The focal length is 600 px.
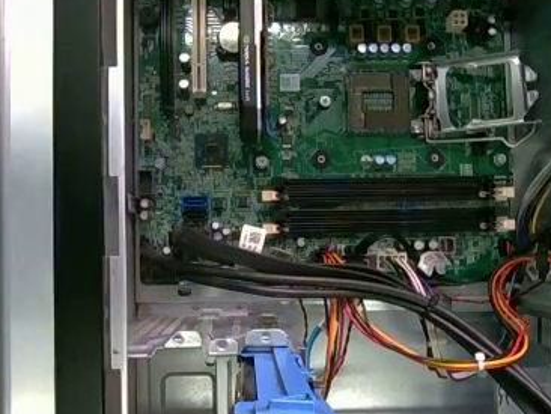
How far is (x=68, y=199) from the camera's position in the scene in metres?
0.23

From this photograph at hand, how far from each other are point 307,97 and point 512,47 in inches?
5.57

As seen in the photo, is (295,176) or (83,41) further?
(295,176)

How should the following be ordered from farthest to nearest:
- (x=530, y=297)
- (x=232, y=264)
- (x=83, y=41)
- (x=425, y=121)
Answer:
(x=425, y=121), (x=530, y=297), (x=232, y=264), (x=83, y=41)

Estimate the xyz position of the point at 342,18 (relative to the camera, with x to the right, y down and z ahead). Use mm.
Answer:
(44, -125, 402)

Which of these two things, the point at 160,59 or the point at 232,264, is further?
the point at 160,59

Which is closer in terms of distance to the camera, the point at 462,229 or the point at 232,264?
the point at 232,264

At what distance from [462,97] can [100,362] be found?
29.2cm

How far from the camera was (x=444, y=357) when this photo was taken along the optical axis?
0.34 m

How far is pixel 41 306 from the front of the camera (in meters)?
0.40

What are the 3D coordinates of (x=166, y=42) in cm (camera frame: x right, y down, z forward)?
(-7.1, -10.7, 39.0)

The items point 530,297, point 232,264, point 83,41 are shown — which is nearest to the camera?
point 83,41

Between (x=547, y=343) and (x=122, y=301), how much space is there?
255 millimetres

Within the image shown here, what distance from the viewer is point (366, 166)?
395mm

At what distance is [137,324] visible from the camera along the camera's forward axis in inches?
13.43

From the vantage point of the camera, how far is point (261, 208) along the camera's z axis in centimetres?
38.8

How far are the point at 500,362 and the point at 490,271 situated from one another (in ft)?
0.33

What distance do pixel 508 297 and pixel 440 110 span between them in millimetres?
127

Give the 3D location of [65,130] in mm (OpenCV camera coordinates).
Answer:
(-82, -30, 229)

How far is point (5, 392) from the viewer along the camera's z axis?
0.39 metres

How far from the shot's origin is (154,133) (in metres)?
0.39

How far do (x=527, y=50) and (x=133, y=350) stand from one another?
1.011ft

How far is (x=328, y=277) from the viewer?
1.055 feet
